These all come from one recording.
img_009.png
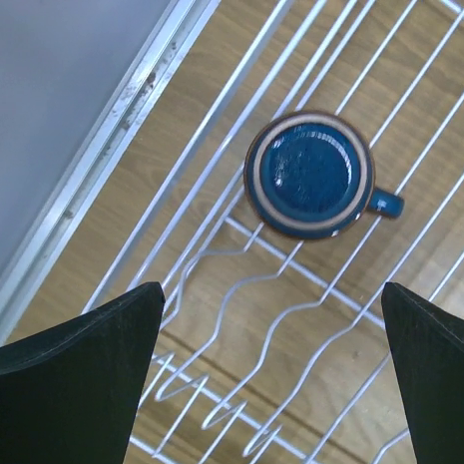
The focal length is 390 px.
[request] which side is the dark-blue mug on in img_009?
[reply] right
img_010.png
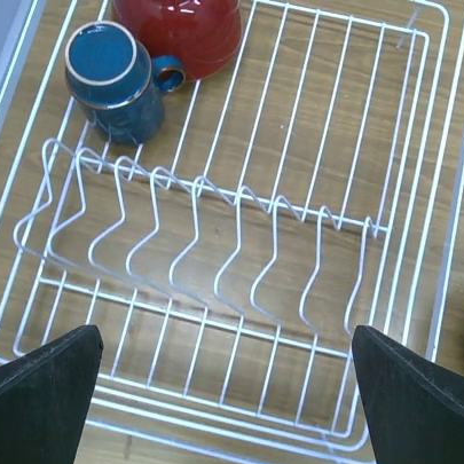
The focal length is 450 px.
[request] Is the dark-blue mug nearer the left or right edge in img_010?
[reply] left
